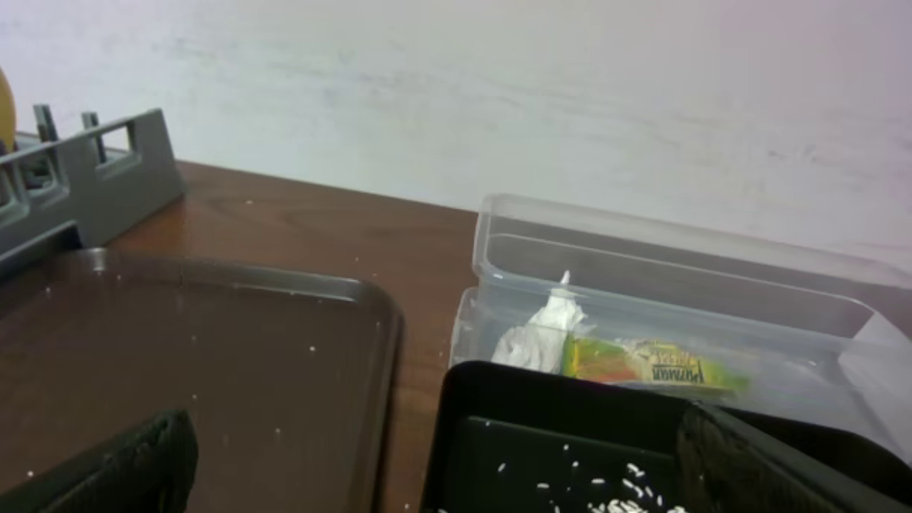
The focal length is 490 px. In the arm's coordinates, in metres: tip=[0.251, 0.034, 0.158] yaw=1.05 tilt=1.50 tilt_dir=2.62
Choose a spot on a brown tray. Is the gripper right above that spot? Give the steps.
Brown tray: pixel (118, 337)
Going straight down, the gripper lands: below the image
Error right in the image ≈ -0.207 m
Error up in the image ≈ 0.211 m
Image right, in the arm's axes = (cos(yaw), sin(yaw)) = (cos(1.05), sin(1.05)) = (0.498, 0.867)
Image up, in the arm's axes = (-sin(yaw), cos(yaw)) = (-0.867, 0.498)
Move = error right × image right + error up × image up = -0.207 × (0.498, 0.867) + 0.211 × (-0.867, 0.498) = (-0.286, -0.074) m
Target = tip + move = (0.251, 0.034) + (-0.286, -0.074) = (-0.035, -0.040) m
Distance to move = √((-0.286)² + (-0.074)²) = 0.295 m
Lined up (within 0.02 m)? 0.295 ≥ 0.02, so no
